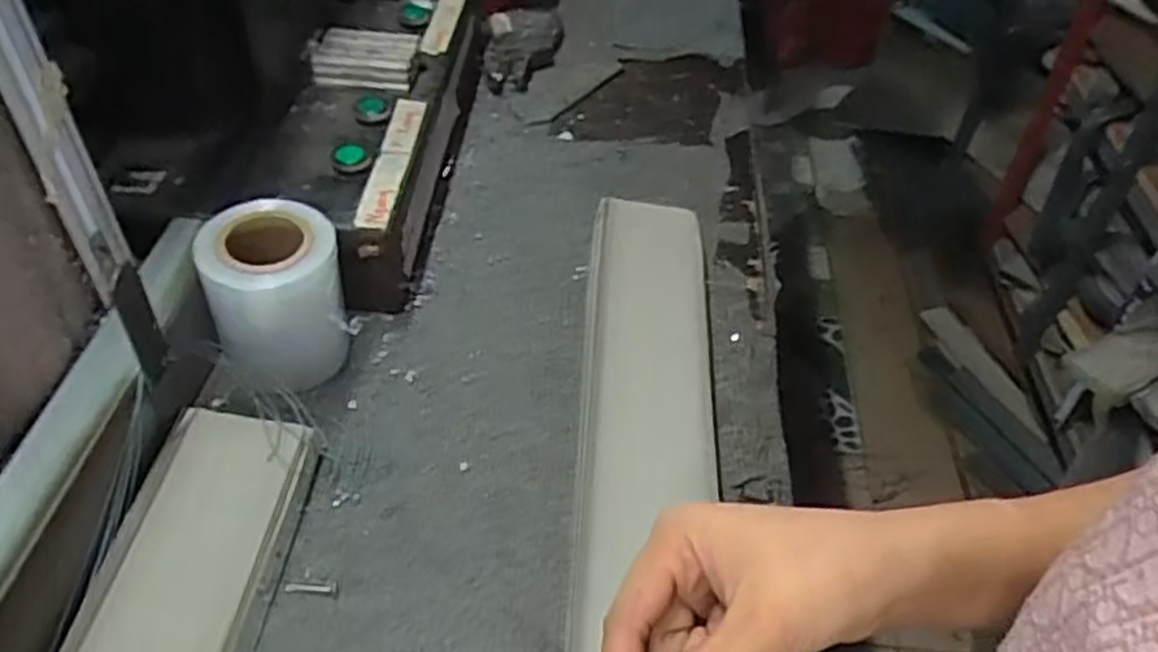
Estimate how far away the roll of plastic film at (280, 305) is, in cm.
55.1
